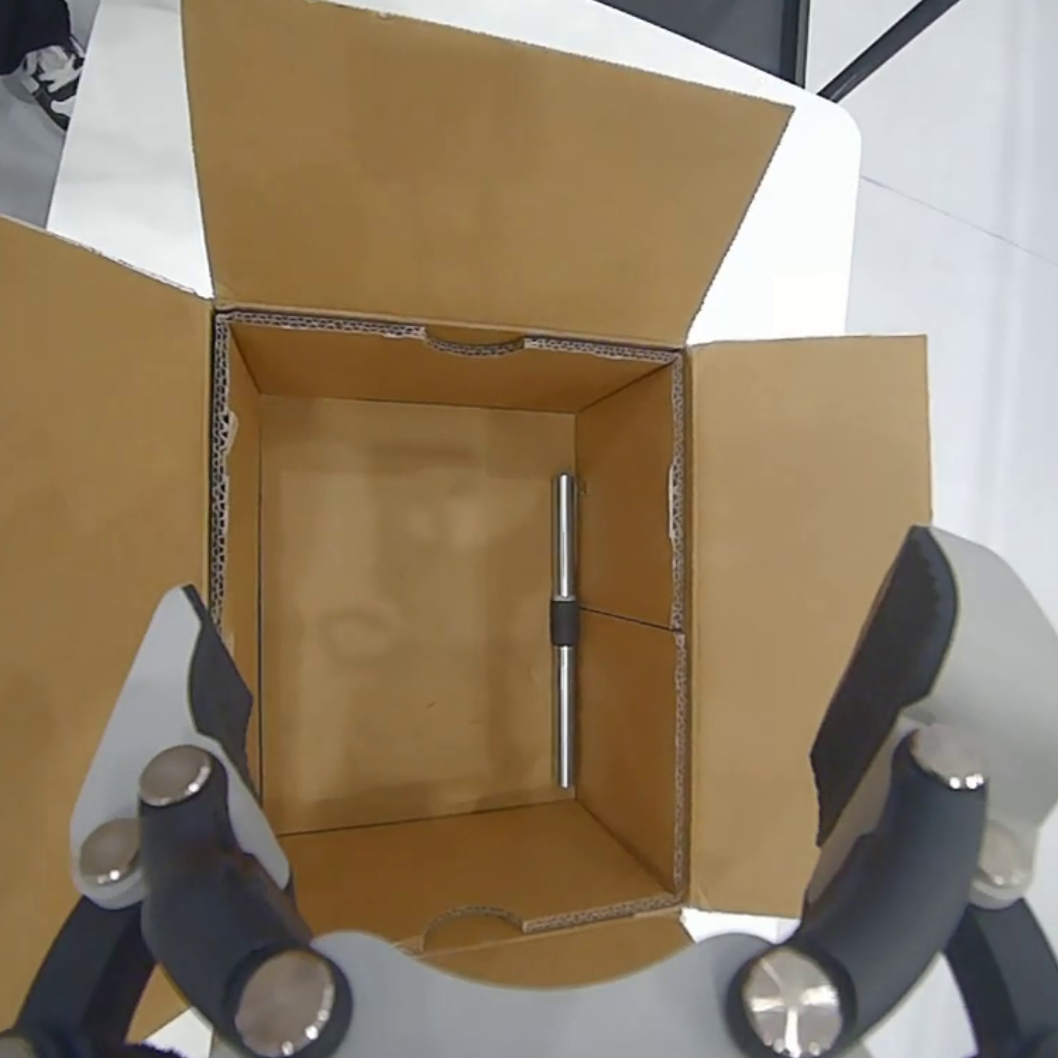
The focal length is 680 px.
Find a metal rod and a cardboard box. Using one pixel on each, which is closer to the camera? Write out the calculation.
Metal rod: at (564, 610), depth: about 48.7 cm
Cardboard box: at (470, 247), depth: about 29.4 cm
Compare the depths: 29.4 < 48.7
Closer: cardboard box
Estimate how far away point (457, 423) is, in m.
0.480
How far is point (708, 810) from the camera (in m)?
0.344
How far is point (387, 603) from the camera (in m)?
0.464
